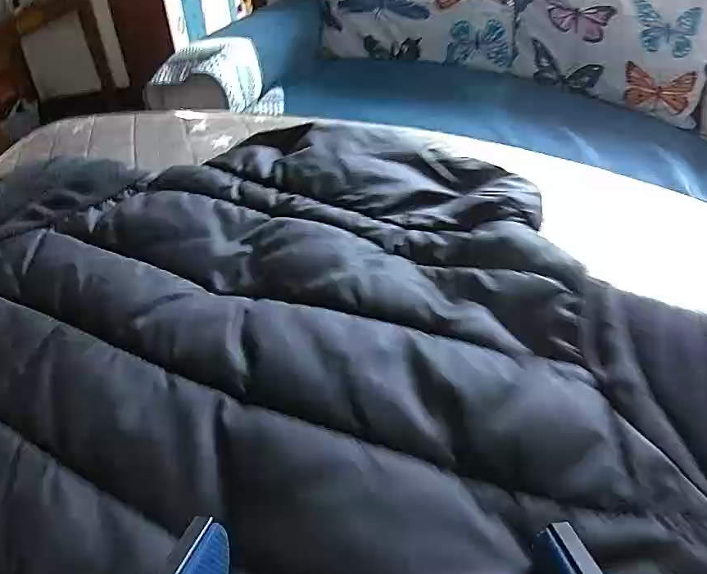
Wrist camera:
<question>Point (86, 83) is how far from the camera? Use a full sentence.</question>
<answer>The distance from the camera to point (86, 83) is 2.292 m.</answer>
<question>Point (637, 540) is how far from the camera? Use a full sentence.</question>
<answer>The distance from the camera to point (637, 540) is 0.094 m.</answer>
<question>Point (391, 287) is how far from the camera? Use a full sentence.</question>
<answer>The distance from the camera to point (391, 287) is 0.153 m.</answer>
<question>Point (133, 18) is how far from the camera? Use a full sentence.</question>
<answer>The distance from the camera to point (133, 18) is 2.105 m.</answer>
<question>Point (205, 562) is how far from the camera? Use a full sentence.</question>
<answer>The distance from the camera to point (205, 562) is 0.090 m.</answer>
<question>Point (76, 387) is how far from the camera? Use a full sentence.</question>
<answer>The distance from the camera to point (76, 387) is 0.137 m.</answer>
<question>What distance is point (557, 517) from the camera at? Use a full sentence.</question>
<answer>Point (557, 517) is at a depth of 0.103 m.</answer>
